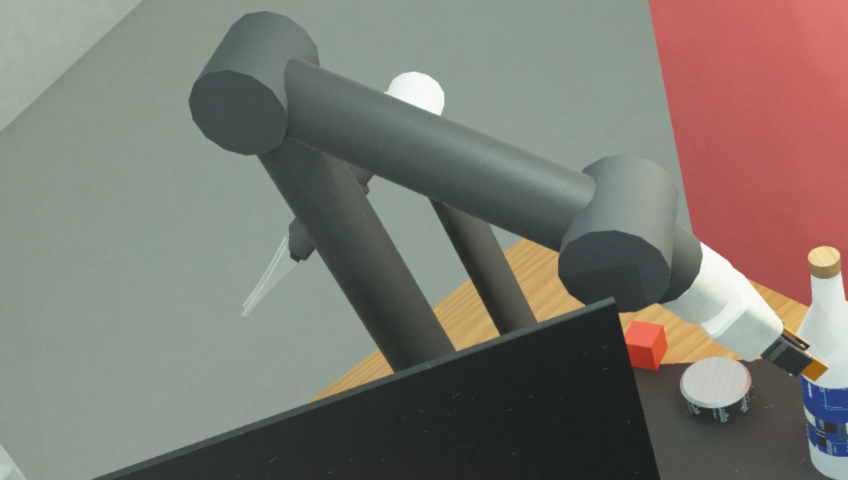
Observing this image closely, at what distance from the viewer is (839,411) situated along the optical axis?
50.53 inches

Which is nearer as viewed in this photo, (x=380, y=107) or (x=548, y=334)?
(x=548, y=334)

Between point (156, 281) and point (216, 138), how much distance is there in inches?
104.41

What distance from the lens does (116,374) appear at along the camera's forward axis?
3.386 metres

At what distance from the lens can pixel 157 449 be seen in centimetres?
309.8

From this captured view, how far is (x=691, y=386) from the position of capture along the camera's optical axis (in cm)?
147.6

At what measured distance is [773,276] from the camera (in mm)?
2014

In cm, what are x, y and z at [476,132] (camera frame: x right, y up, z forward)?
(4.6, 9.5, 106.3)

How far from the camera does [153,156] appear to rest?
4.293 meters

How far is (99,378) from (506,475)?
8.451 feet

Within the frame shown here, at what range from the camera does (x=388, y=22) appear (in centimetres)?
458.0

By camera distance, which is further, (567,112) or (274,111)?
(567,112)

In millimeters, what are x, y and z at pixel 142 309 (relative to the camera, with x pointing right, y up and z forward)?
(-836, -206, 3592)

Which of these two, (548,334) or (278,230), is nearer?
(548,334)

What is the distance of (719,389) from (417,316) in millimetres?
425

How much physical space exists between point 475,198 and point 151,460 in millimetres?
345

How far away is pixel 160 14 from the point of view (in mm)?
5253
